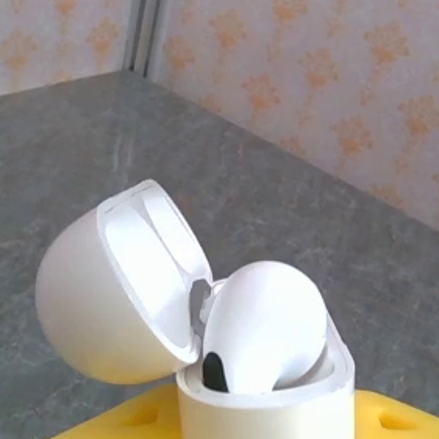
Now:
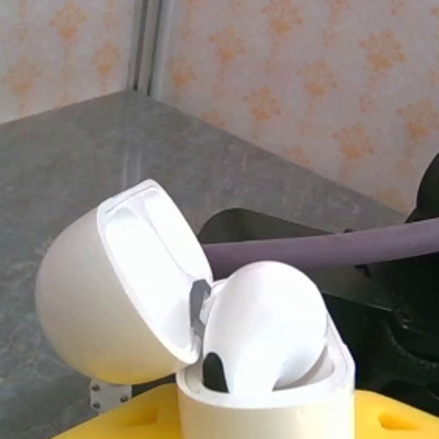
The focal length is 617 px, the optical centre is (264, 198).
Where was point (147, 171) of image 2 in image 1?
[141, 153]
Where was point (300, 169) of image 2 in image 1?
[297, 160]
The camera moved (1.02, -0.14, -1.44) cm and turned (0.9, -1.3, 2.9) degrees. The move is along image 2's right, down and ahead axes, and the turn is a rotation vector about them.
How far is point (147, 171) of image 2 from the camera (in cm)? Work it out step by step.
Match in image 1: (141, 153)
Lens distortion: small
Corrected for the turn = (141, 153) rotated by (-0.9, 1.3, -2.9) degrees = (154, 169)
Shift in x = 154 - 147 = 7 px, too small to triangulate
Estimated depth ≈ 68.2 cm
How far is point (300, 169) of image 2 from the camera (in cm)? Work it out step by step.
Match in image 1: (297, 160)
Lens distortion: small
Corrected for the turn = (297, 160) rotated by (-0.9, 1.3, -2.9) degrees = (309, 168)
Shift in x = 309 - 300 = 9 px, too small to triangulate
Estimated depth ≈ 76.7 cm
